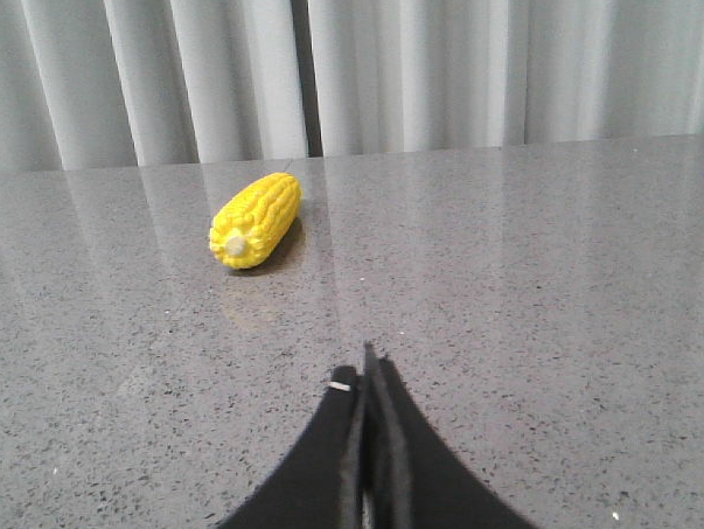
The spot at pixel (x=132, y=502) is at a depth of 9 inches.
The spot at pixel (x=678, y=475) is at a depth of 9 inches.
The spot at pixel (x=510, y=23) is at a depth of 27 inches.
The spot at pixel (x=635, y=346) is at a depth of 12 inches.
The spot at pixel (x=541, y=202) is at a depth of 21 inches.
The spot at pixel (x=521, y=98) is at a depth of 29 inches.
